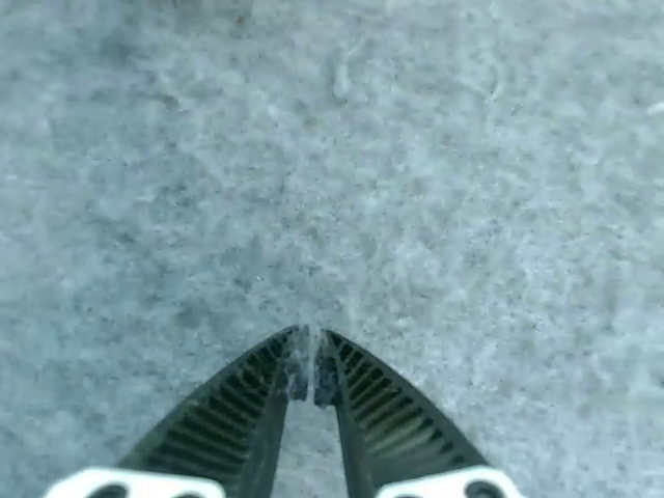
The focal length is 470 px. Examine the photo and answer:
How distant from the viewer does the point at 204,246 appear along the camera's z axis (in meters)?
0.139

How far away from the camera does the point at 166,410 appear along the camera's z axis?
13.2 cm

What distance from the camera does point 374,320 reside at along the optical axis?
13.7 cm

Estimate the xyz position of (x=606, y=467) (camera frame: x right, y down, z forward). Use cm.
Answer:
(7.4, 6.2, 13.3)

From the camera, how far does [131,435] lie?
130 mm

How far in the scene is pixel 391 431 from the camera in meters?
0.090

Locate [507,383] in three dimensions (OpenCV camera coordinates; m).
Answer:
(0.047, 0.039, 0.136)

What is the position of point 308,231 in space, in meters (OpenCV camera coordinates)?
(-0.011, -0.005, 0.140)

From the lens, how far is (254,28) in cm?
15.0

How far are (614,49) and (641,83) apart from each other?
0.047 feet

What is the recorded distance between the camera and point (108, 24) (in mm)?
149

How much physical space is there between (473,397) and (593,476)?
0.040 metres

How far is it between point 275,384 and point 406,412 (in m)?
0.029

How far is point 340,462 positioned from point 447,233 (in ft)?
0.238

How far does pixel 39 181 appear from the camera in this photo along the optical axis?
0.460ft

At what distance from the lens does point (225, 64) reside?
148mm

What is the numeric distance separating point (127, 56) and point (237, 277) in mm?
79

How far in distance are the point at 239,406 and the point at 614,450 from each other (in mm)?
109
